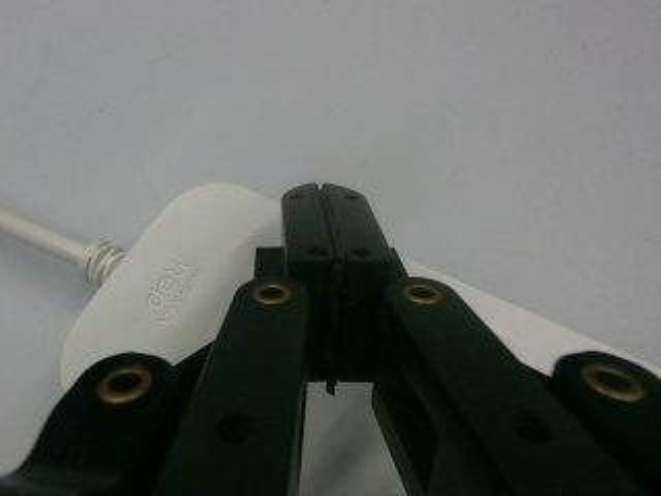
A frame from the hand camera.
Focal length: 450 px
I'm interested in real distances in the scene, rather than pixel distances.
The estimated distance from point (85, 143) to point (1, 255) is 53 millimeters.
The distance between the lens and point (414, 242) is 153 millimeters.
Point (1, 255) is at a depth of 142 millimeters.
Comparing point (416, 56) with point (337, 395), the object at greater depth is point (416, 56).
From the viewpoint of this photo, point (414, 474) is 71 millimeters away.
